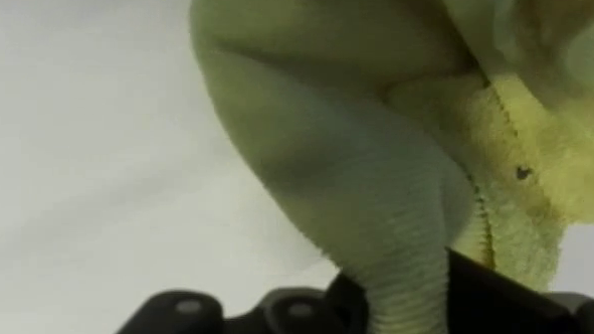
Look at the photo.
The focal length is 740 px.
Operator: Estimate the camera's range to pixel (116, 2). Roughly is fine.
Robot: 0.21 metres
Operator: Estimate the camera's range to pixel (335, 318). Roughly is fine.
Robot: 0.12 metres
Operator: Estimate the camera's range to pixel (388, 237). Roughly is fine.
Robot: 0.15 metres
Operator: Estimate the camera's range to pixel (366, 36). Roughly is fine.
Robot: 0.18 metres
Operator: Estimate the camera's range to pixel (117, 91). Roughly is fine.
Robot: 0.23 metres
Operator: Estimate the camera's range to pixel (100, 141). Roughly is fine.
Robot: 0.23 metres
